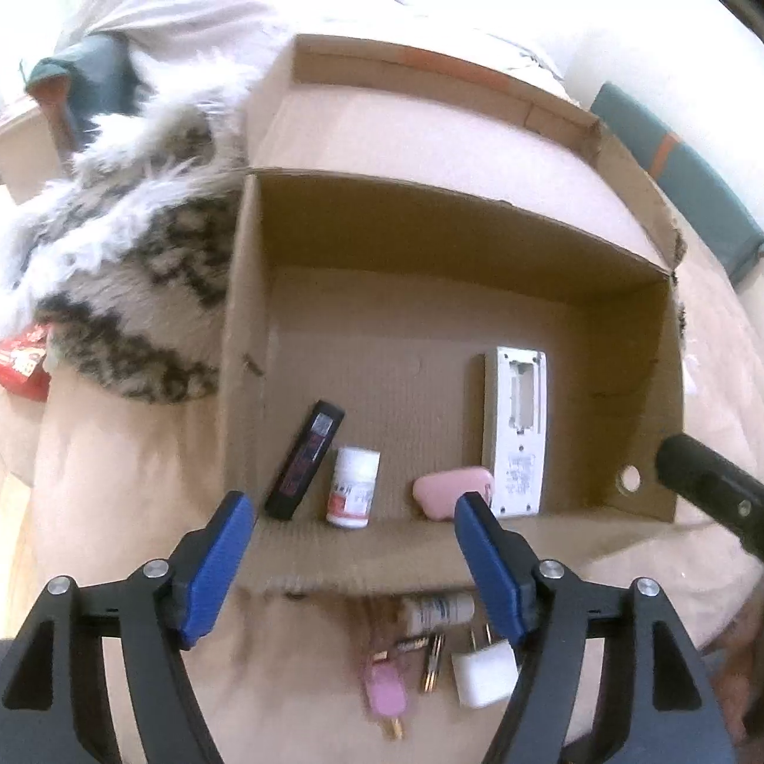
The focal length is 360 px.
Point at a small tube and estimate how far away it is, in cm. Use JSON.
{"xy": [440, 610], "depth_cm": 19.0}
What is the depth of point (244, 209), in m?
0.131
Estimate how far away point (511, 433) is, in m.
0.228
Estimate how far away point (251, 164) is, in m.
0.132
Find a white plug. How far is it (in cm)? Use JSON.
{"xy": [484, 676], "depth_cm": 16.6}
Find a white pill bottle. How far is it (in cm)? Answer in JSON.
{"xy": [353, 495], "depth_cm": 20.7}
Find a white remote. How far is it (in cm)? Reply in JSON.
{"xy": [515, 429], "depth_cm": 22.8}
